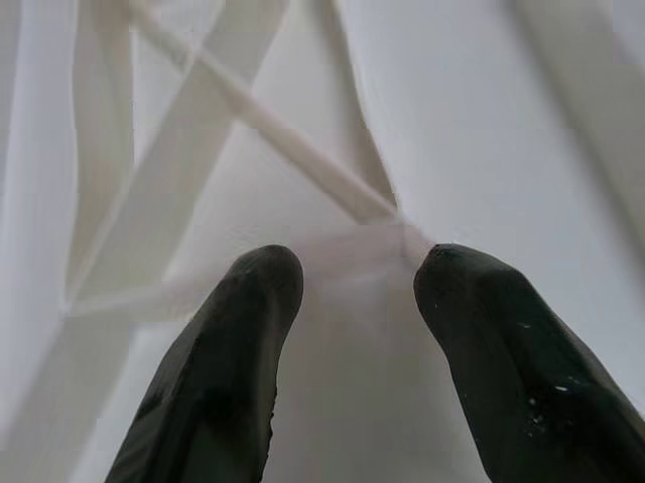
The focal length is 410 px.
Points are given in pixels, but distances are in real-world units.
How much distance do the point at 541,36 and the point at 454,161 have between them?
0.06m

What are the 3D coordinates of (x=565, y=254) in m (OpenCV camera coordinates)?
(0.068, 0.004, 0.116)

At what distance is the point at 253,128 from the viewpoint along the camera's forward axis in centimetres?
14.6

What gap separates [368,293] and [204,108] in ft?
0.30

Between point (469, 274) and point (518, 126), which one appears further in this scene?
point (518, 126)

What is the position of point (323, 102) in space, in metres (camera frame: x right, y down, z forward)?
(-0.001, -0.047, 0.140)

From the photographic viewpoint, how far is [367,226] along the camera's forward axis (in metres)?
0.12

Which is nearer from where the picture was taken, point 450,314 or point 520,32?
point 450,314

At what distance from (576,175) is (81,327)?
0.16 meters

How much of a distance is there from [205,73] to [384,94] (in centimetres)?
6.6

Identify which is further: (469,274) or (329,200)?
(329,200)

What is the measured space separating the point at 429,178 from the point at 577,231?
4.5 centimetres

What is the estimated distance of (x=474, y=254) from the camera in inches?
3.46

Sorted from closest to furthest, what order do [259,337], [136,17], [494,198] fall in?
[259,337] → [494,198] → [136,17]

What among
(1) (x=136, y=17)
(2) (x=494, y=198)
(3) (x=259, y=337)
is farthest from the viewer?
(1) (x=136, y=17)

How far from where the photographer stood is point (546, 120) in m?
0.13

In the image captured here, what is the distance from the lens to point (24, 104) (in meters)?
0.15

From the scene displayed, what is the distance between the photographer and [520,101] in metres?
0.13

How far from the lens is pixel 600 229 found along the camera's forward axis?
11.7 cm

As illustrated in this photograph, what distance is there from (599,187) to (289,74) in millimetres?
107

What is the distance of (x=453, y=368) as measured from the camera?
0.269 ft

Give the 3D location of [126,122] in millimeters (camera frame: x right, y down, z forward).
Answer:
(-72, -42, 147)

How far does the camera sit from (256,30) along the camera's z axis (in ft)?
0.51
